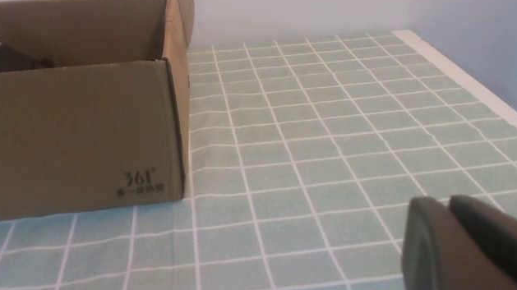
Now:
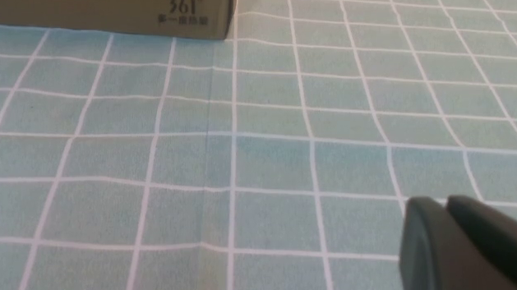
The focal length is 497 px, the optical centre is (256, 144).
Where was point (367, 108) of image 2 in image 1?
[323, 246]
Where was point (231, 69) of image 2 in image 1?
[191, 228]
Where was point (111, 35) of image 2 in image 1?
[75, 216]
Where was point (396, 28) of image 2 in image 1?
[338, 159]
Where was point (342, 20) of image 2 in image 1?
[288, 161]
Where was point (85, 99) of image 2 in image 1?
[52, 289]
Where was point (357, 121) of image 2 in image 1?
[315, 261]
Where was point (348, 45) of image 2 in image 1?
[297, 184]
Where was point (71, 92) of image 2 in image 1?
[38, 284]
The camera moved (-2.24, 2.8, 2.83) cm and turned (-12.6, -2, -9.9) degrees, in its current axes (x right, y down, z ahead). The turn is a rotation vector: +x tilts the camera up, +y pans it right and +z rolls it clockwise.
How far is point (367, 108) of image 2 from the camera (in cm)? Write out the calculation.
Same point in image 1: (323, 246)
Lens distortion: small
Corrected for the turn = (323, 246) rotated by (12.6, 2, 9.9) degrees = (330, 147)
Shift in y = 147 − 108 = 39 px
Pixels from centre = 147 − 144 = 3 px
Depth = (focal length × move down − pixels from centre × move ahead) / shift = (497 × 2.8 − 3 × 2.83) / 39 = (1391.6 − 8.49) / 39 = 1383.11 / 39 = 35.5 cm
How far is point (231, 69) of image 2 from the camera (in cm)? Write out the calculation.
Same point in image 1: (191, 228)
Lens distortion: small
Corrected for the turn = (191, 228) rotated by (12.6, 2, 9.9) degrees = (205, 108)
Shift in y = 108 − 69 = 39 px
Pixels from centre = 108 − 144 = -36 px
Depth = (focal length × move down − pixels from centre × move ahead) / shift = (497 × 2.8 − (-36) × 2.83) / 39 = (1391.6 − (-101.88)) / 39 = 1493.48 / 39 = 38.3 cm
